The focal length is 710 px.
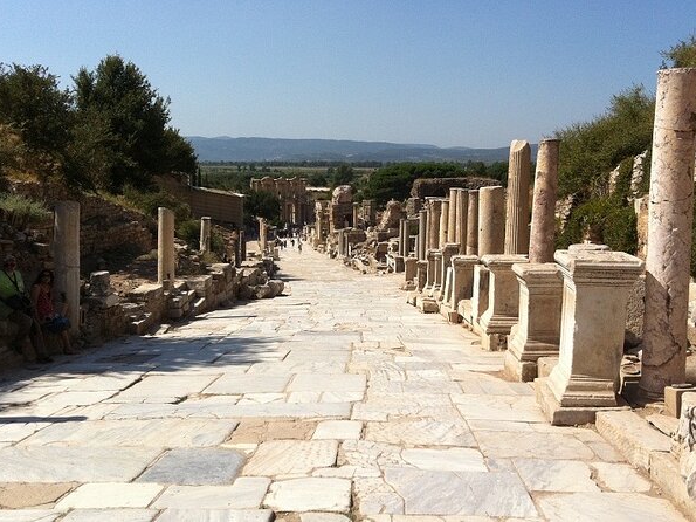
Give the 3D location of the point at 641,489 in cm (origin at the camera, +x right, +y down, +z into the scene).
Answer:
(185, 144, 446)

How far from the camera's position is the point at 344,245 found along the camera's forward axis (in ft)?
176

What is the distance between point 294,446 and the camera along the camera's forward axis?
525 cm

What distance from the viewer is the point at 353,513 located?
4.06m

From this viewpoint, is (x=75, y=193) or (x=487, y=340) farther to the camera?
(x=75, y=193)

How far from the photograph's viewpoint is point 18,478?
15.3 ft

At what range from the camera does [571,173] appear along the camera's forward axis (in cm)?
2581

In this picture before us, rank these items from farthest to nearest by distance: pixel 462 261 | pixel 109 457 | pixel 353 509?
pixel 462 261 → pixel 109 457 → pixel 353 509

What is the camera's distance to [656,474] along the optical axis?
4515mm

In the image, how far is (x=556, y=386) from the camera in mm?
6112

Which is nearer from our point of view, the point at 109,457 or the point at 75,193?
the point at 109,457

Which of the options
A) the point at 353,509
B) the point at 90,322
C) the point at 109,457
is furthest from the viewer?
the point at 90,322

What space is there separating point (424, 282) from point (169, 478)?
642 inches

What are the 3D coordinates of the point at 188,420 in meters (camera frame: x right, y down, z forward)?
(-1.35, 1.36, 6.02)

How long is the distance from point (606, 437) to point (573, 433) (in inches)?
10.1

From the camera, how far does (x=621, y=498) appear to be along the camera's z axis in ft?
14.2

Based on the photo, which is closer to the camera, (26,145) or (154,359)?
(154,359)

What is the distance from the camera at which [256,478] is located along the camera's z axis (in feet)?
15.1

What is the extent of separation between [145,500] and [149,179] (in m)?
30.2

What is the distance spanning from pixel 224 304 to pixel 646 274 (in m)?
14.3

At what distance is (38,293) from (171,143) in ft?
92.2

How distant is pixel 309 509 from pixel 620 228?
49.5 ft

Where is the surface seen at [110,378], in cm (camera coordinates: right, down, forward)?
(-268, 133, 800)
